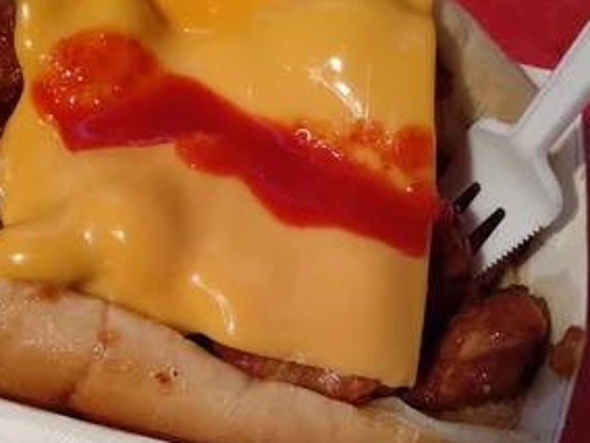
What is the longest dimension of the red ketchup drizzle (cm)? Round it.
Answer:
8 centimeters
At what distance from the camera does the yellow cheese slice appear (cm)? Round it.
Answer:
32 centimeters
